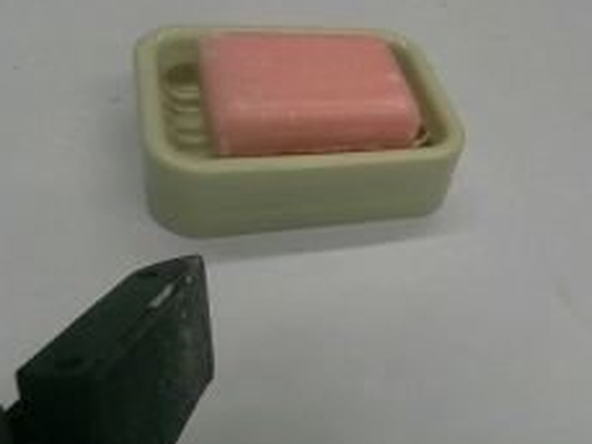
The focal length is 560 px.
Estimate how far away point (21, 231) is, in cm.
19.3
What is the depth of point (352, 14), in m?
0.319
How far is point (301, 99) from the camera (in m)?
0.197
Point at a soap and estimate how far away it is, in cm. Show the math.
Pixel: (306, 91)
Edges: (202, 94), (412, 94)
Size in pixels = 412 − 202 = 210 px
Actual size ≈ 7.6 cm
Distance from the camera = focal length × actual size / size in pixels = 560 × 7.6 / 210 = 20.3 cm
